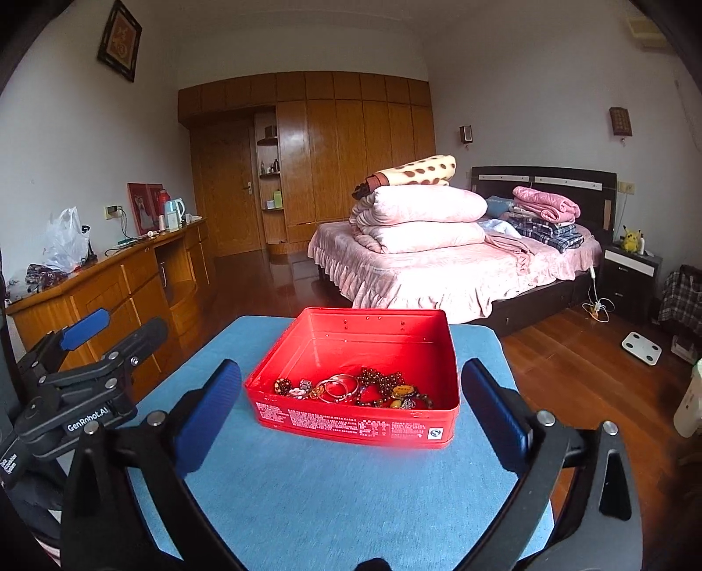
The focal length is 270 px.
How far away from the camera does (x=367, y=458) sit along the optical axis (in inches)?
10.18

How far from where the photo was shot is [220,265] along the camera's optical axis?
3.408m

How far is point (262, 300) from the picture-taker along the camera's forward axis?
216.1 centimetres

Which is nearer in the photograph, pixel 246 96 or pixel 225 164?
pixel 246 96

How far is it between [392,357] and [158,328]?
1.218ft

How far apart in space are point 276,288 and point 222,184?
2.178 metres

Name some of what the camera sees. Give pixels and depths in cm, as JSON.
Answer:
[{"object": "bed", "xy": [438, 271], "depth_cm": 106.4}, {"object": "blue tabletop", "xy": [330, 506], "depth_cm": 20.1}, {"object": "red tin", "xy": [352, 421], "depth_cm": 26.4}, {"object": "watch", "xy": [304, 388], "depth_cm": 36.8}]

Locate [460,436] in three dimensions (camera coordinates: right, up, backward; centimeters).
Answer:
(13.0, -17.7, -26.9)

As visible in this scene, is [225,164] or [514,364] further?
[225,164]

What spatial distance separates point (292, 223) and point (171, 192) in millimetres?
1641

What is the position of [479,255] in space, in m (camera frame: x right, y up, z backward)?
(0.615, 0.156, -1.188)

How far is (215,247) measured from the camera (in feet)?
12.105

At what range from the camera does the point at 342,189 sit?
3.456 m

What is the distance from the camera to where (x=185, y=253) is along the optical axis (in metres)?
1.759

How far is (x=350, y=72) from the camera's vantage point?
288.5 centimetres

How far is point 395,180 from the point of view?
1.174m

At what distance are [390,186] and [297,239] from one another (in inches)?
98.92

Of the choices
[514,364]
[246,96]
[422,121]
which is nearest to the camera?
[514,364]
